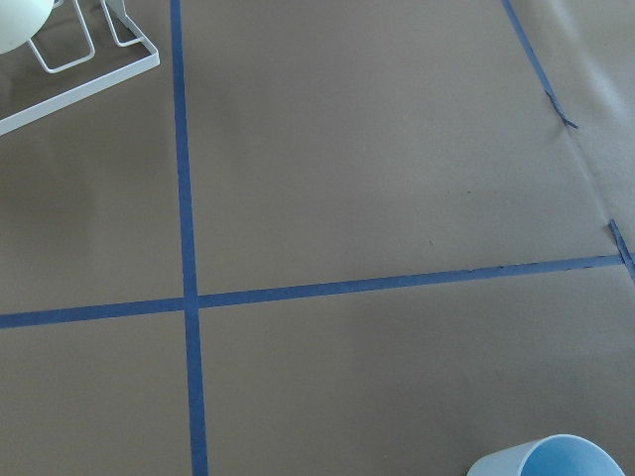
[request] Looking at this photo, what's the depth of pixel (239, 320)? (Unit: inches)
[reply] 13.6 in
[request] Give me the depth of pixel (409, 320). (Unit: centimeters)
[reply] 37.0 cm
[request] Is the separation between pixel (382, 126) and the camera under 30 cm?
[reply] no
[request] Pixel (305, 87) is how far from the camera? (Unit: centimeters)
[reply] 45.6 cm
